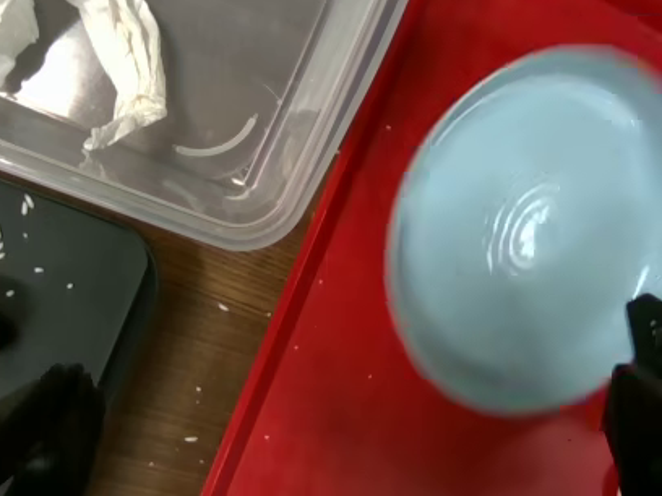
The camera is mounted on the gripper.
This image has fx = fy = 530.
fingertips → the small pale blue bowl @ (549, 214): 22.4 cm
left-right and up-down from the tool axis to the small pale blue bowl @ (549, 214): right: 10.8 cm; down: 5.9 cm
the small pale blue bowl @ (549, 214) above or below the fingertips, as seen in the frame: above
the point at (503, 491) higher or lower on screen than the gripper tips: lower
